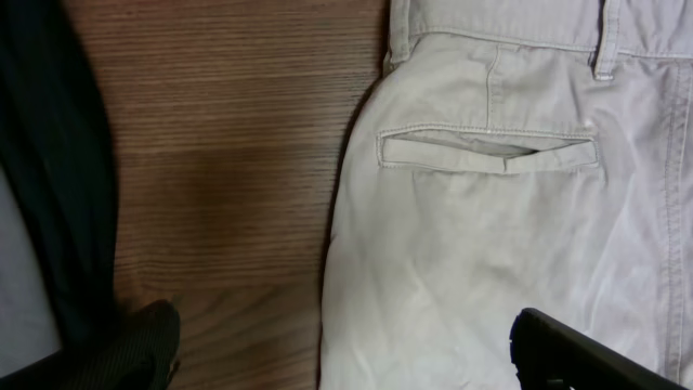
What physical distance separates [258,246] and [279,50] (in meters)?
0.125

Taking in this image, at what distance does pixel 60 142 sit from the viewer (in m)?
0.187

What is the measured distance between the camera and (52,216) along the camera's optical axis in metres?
0.190

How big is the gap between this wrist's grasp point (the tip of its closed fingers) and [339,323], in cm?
14.3

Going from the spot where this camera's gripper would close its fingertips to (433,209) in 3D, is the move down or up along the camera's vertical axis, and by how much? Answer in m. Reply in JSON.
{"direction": "up", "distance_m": 0.025}

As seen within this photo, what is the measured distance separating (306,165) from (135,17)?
0.135 m

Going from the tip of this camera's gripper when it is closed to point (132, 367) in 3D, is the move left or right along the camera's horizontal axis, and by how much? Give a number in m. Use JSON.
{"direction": "left", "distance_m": 0.047}

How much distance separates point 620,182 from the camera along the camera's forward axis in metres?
0.241

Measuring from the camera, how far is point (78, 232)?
199mm

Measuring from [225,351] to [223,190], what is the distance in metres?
0.108

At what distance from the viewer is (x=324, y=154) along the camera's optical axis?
227 mm

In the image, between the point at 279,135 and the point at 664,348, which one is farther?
the point at 664,348

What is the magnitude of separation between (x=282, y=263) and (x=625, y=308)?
24.8cm

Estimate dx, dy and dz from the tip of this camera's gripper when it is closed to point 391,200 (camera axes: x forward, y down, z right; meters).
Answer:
(0.132, -0.031, 0.029)

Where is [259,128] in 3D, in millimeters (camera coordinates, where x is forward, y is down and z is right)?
(222, -43, -56)

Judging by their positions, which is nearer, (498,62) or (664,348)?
(498,62)

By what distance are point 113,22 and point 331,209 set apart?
17.4 centimetres

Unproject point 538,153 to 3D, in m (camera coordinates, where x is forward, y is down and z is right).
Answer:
(0.233, -0.029, 0.127)

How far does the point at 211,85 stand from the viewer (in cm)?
21.7

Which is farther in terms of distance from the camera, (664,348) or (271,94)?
(664,348)

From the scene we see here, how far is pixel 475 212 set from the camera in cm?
23.3

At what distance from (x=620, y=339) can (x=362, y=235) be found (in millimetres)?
210

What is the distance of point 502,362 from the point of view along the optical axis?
248 mm

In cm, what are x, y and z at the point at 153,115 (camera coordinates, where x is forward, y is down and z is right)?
(21.6, -5.0, -12.1)

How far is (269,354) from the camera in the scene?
237 mm
